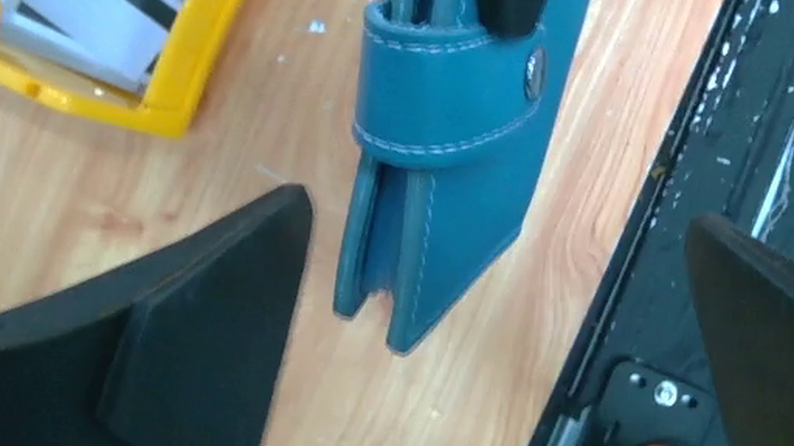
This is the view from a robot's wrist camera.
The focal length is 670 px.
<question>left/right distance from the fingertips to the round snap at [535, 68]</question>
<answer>Maybe 0.007m to the right.</answer>
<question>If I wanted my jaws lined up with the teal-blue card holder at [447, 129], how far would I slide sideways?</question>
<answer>That's 0.006m to the left.</answer>
